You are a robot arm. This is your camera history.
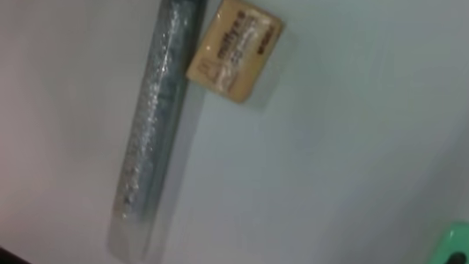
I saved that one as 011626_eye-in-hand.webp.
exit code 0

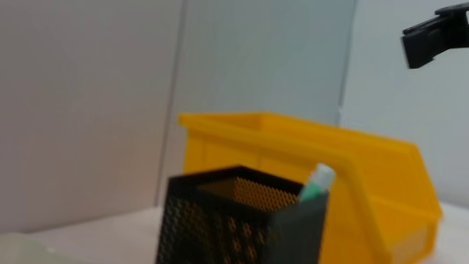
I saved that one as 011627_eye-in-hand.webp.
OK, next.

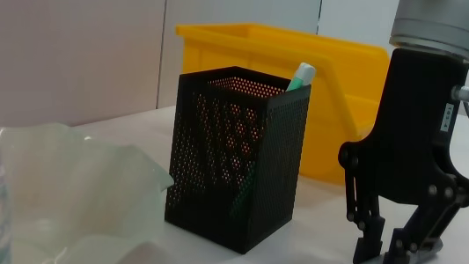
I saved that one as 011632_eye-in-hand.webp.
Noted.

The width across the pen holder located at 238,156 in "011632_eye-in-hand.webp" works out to 0.097 metres.
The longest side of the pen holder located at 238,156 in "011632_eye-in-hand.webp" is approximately 0.135 metres.
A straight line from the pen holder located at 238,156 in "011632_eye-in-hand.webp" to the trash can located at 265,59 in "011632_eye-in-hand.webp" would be 0.168 metres long.
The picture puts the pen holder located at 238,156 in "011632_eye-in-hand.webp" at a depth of 0.359 metres.
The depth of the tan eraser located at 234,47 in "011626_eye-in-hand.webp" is 0.180 metres.
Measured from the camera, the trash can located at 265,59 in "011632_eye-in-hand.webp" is 0.513 metres away.
